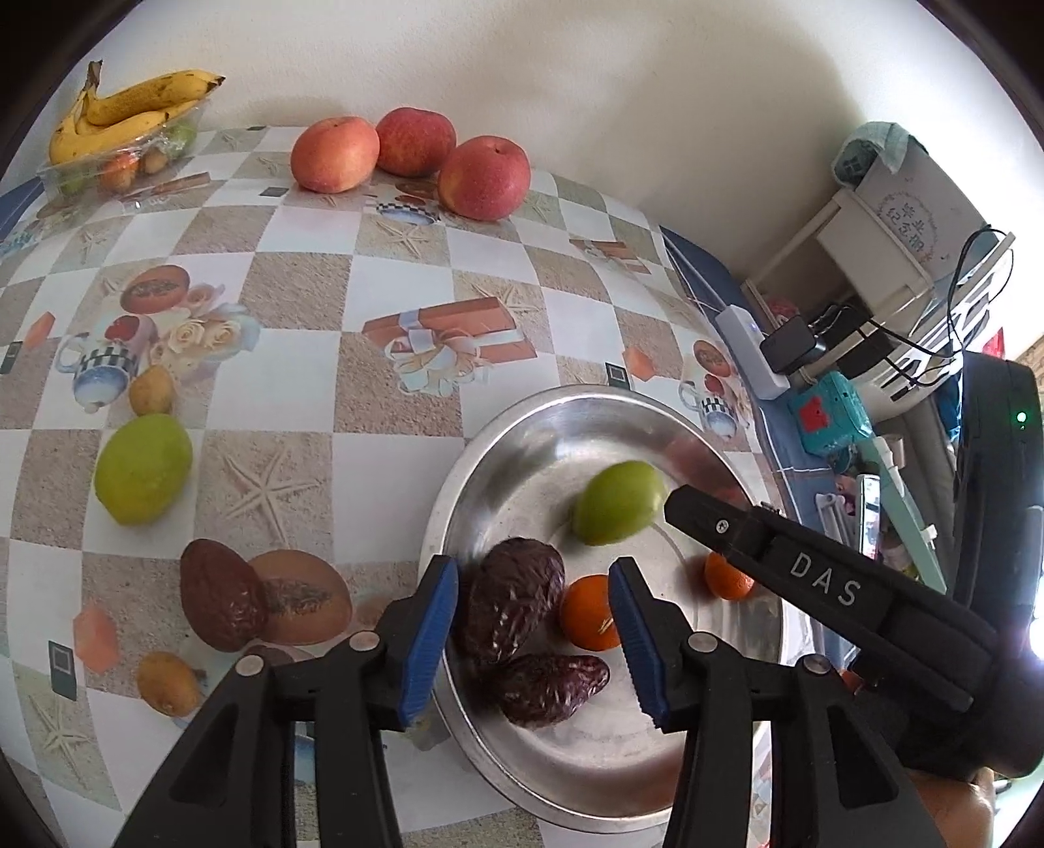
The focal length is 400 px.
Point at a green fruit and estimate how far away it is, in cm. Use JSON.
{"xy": [625, 496], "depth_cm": 17.4}
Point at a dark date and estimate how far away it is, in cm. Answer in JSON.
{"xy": [520, 581], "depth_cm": 14.9}
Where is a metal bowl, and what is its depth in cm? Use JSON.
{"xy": [603, 770], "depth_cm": 14.6}
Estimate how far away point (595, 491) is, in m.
0.186
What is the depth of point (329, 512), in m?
0.154
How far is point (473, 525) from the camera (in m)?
0.169
